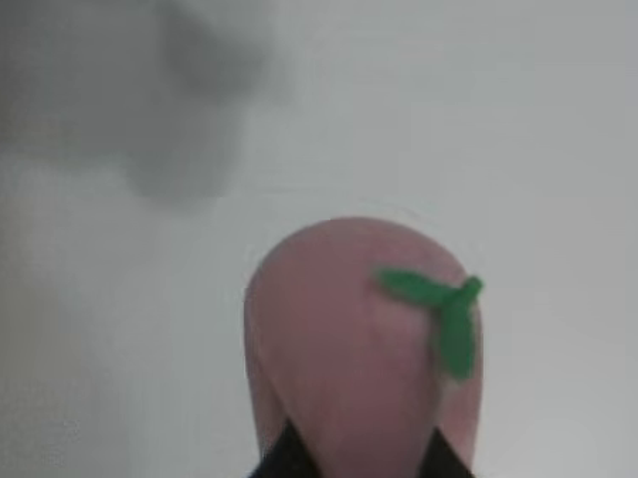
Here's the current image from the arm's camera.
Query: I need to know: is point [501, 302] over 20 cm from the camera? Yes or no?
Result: yes
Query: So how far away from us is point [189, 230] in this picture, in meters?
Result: ~0.377 m
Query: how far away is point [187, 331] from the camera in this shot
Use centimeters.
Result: ~36.8 cm
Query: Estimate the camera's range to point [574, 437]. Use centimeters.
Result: ~36.2 cm
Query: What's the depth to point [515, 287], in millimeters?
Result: ~376 mm
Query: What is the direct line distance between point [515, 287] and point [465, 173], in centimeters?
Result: ~6.6 cm
